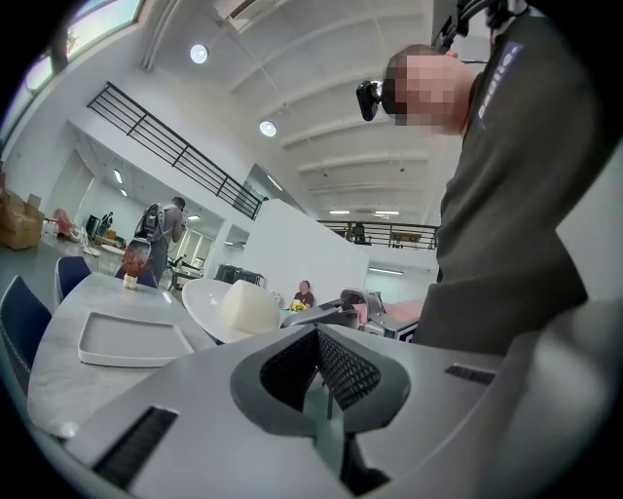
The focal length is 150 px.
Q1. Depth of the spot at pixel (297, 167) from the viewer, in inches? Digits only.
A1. 235.3

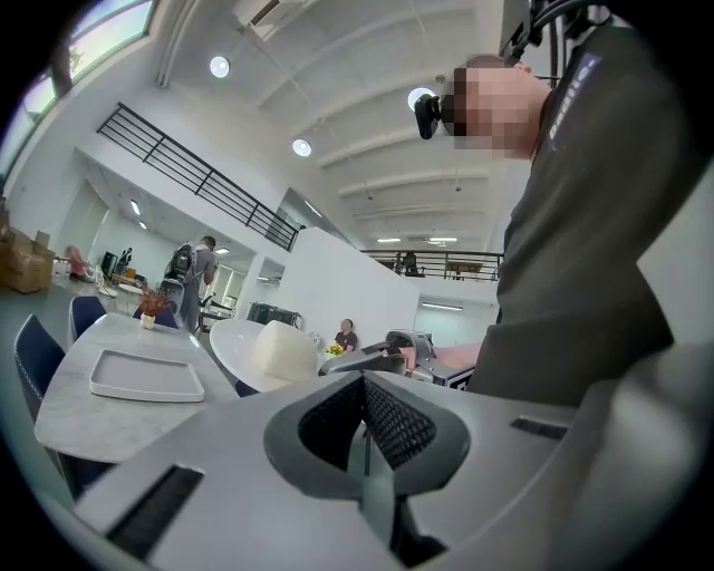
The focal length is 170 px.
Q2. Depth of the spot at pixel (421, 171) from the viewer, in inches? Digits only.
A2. 171.6

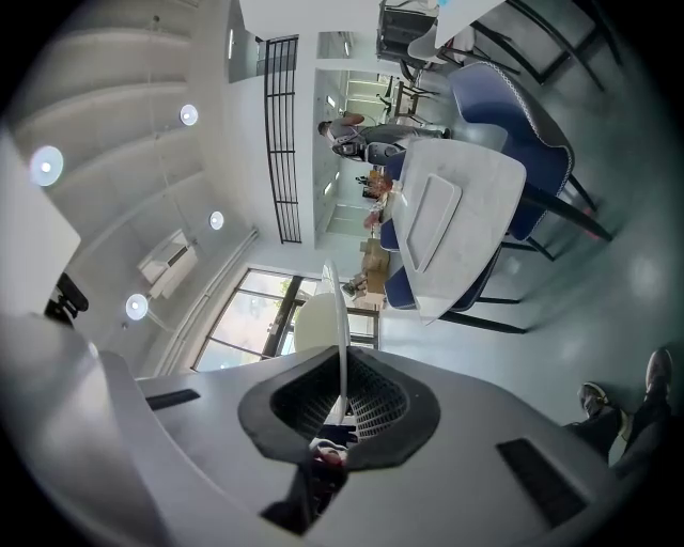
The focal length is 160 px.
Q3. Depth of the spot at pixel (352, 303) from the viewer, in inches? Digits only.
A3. 175.2

